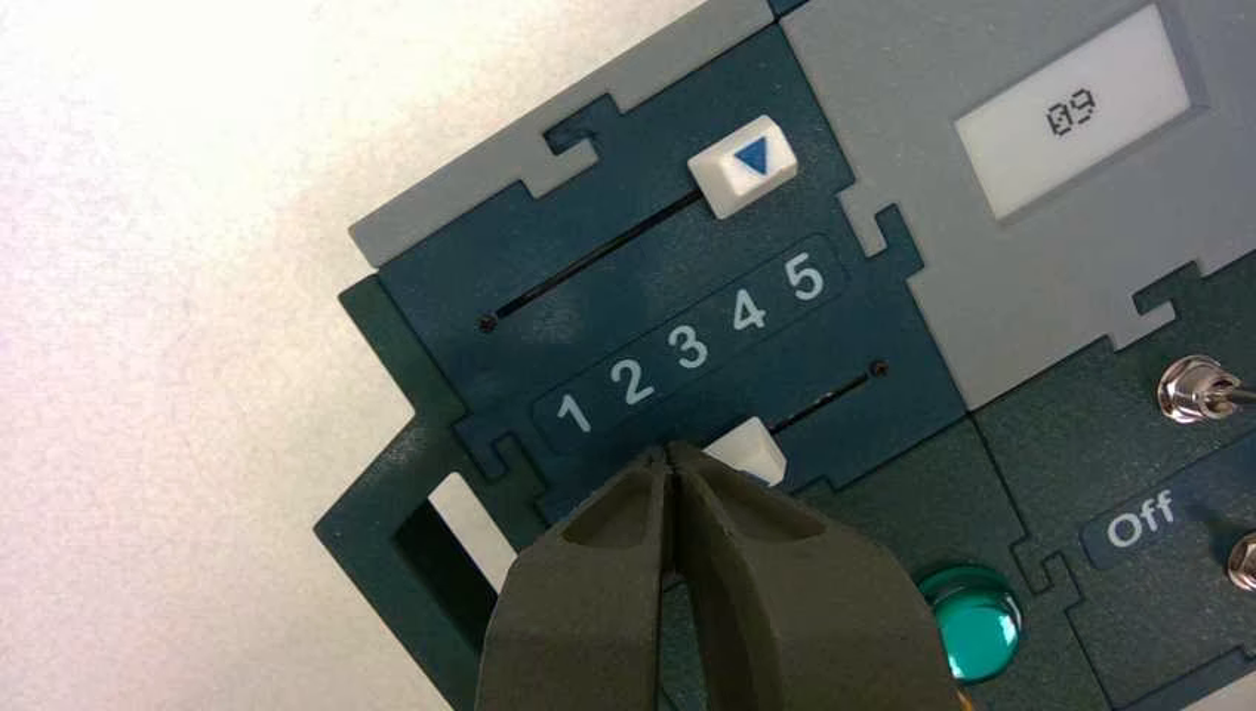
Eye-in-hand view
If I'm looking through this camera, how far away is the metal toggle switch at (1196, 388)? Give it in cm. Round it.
15 centimeters.

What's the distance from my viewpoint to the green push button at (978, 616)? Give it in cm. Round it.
16 centimeters.

